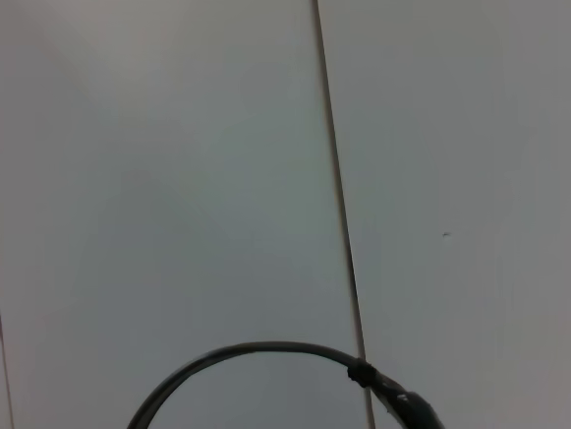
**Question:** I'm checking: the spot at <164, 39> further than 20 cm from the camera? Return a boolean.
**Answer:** True

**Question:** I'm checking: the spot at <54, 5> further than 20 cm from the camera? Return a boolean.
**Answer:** True

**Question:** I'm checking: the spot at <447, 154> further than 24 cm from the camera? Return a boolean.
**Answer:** True

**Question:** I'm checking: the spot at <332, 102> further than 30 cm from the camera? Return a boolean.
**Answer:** True

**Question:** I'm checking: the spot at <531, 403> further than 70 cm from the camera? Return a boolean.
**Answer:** False

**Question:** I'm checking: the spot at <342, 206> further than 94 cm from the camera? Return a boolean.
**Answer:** False

